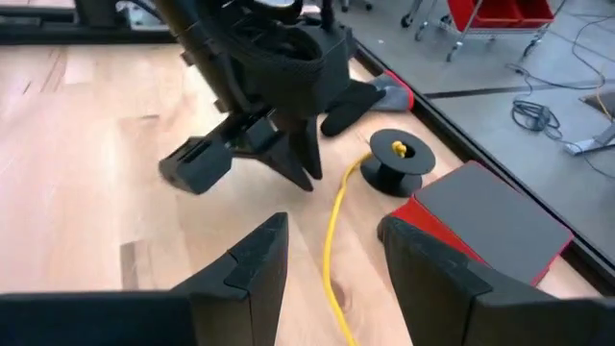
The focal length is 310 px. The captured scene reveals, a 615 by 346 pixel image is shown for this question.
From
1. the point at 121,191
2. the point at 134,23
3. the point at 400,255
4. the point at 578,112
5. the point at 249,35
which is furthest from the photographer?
the point at 578,112

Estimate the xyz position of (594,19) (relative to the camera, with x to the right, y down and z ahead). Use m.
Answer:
(4.074, -2.211, 4.422)

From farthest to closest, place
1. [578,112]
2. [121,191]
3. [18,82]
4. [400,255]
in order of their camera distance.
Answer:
1. [578,112]
2. [18,82]
3. [121,191]
4. [400,255]

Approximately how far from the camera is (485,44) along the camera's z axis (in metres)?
3.103

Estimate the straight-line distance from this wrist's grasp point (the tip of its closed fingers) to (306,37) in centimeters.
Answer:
12.6

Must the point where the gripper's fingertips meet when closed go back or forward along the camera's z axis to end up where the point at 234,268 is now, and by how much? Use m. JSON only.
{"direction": "back", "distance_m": 0.043}

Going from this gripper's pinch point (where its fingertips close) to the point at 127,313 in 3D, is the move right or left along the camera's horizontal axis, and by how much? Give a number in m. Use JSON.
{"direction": "left", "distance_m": 0.031}

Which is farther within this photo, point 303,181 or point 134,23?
point 134,23

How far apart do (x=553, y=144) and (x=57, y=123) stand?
8.011 ft

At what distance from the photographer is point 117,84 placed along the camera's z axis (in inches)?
14.17

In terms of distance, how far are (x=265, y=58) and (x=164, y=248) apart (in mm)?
154

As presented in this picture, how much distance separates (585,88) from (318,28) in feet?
11.834

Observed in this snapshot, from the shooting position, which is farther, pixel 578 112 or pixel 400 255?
pixel 578 112

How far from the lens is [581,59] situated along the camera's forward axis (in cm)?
327.4

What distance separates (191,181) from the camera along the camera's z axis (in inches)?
7.34

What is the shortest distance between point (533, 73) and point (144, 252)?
347.4 centimetres

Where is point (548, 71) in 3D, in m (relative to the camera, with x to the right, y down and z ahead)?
(2.215, -0.953, 2.855)

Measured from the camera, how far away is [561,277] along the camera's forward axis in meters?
0.273

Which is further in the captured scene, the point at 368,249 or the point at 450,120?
the point at 450,120

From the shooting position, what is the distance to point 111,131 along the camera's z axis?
0.999 feet

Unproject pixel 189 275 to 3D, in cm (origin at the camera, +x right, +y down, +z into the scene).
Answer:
(-8.4, 7.1, 21.8)

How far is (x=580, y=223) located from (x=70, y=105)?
1948 millimetres

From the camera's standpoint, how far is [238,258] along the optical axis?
71mm

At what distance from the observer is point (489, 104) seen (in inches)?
86.40

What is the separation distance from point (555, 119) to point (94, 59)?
2.730 m

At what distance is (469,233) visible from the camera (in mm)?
219

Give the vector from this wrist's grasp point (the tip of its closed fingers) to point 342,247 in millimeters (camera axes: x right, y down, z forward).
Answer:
(17, 42, 148)
